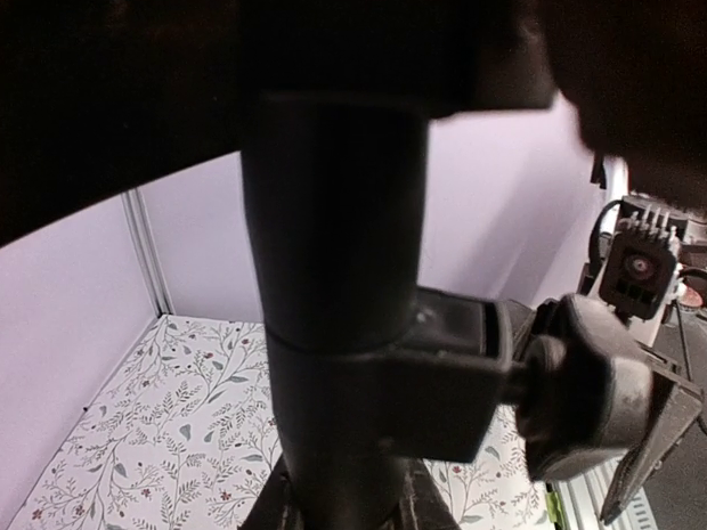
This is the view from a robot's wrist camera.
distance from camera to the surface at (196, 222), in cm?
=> The camera is 70.4 cm from the surface at (196, 222).
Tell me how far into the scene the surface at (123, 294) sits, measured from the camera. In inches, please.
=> Looks like 26.5 in.
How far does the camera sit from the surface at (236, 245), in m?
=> Roughly 0.718 m from the viewpoint.
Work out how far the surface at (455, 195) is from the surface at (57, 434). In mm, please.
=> Roughly 777 mm.
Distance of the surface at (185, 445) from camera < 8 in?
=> nope
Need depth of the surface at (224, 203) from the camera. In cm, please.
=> The surface at (224, 203) sits about 67.9 cm away.
